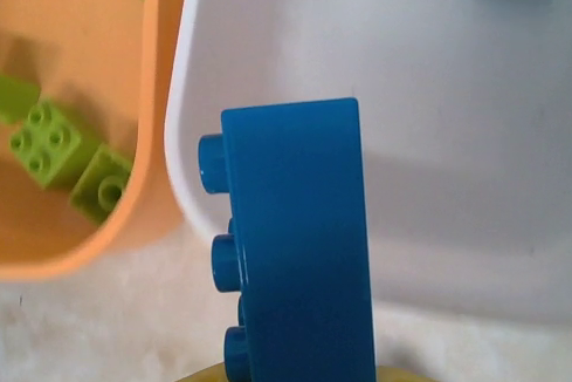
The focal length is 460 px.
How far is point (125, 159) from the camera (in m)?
0.203
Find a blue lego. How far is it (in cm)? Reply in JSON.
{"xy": [287, 161], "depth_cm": 6.5}
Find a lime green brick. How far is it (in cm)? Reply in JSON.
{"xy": [97, 191], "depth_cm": 21.1}
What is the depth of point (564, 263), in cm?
17.5
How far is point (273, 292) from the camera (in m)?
0.068
